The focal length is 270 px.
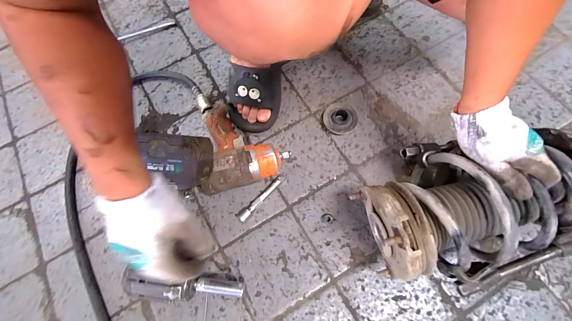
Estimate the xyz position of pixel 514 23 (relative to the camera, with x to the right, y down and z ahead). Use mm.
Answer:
(240, -145, 280)

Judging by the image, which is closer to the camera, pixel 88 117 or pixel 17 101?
pixel 88 117

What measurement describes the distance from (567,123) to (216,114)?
2.431 ft

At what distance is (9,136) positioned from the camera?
2.071 ft

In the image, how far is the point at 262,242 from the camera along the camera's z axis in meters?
0.509

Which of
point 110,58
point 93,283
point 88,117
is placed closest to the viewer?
point 88,117

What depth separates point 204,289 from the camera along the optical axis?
44.6 cm

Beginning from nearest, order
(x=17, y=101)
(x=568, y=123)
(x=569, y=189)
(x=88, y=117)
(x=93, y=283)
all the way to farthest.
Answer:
(x=88, y=117) < (x=569, y=189) < (x=93, y=283) < (x=568, y=123) < (x=17, y=101)

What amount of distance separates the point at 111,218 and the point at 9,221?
47.0 centimetres

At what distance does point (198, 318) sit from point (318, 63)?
0.590m

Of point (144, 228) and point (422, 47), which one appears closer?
point (144, 228)

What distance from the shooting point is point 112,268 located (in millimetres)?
514

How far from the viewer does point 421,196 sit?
0.358 meters

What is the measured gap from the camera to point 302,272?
488 mm

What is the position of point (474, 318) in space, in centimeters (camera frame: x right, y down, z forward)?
(31.7, 26.6, 44.7)

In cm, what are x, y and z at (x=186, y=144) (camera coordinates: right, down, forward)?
(-14.9, -2.4, 39.6)

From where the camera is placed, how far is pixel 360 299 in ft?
1.534

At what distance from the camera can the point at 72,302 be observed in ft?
1.647

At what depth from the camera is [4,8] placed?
24.9 centimetres

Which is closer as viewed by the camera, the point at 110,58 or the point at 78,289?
the point at 110,58

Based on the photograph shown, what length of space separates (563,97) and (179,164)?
803mm

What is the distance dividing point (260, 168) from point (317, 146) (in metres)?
0.144

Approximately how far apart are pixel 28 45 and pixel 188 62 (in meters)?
0.421
